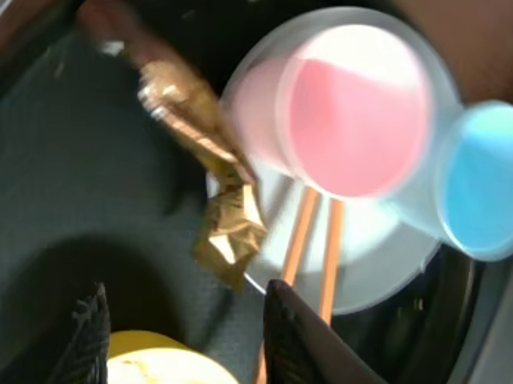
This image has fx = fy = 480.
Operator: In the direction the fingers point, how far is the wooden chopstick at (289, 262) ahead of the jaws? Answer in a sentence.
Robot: Along where the gripper points, the separation between its tips and the wooden chopstick at (289, 262) is 150 millimeters.
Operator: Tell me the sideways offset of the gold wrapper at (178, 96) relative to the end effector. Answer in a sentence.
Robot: Compared with the fingertips, the gold wrapper at (178, 96) sits off to the side by 5 millimeters left.
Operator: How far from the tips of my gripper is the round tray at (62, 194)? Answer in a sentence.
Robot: Measured at the fingertips, my distance to the round tray at (62, 194) is 172 millimeters.
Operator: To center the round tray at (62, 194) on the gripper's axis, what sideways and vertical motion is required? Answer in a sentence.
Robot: To line the gripper up with the round tray at (62, 194) in its own frame, it should move 67 millimeters left and 67 millimeters down.
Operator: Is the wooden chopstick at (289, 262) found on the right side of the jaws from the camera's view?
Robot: yep
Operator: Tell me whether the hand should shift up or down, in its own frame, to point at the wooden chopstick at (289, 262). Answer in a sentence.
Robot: In gripper coordinates, the vertical direction toward the wooden chopstick at (289, 262) is down.
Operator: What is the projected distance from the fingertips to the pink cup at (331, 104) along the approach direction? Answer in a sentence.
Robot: The forward distance from the fingertips along the gripper's axis to the pink cup at (331, 104) is 154 millimeters.
